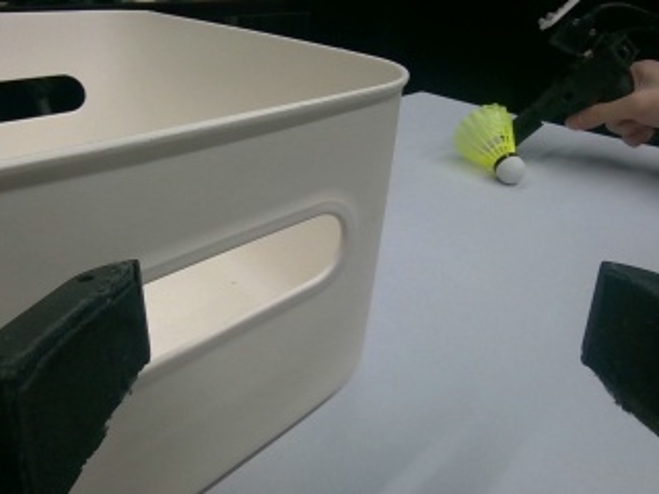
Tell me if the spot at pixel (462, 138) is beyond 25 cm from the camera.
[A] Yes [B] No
A
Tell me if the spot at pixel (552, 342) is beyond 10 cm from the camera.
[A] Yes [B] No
A
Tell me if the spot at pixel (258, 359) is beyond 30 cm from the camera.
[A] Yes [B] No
B
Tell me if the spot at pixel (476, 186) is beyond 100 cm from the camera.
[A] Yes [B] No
B
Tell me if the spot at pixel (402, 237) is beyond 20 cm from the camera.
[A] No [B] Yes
B
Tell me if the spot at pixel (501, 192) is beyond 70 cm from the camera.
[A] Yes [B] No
B
